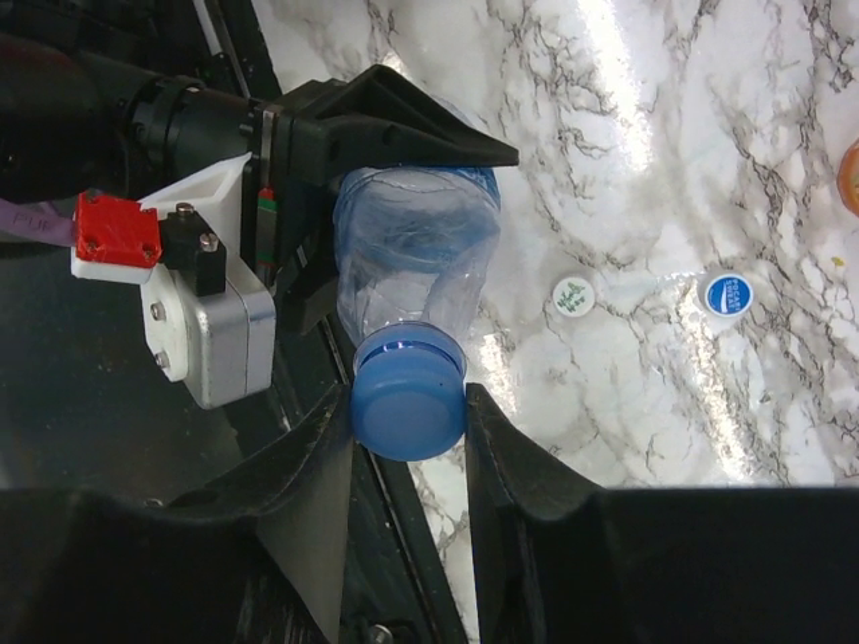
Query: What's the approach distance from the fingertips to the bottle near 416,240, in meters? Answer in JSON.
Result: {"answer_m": 0.065}
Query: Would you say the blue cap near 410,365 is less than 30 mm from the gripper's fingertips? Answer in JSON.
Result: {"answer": true}
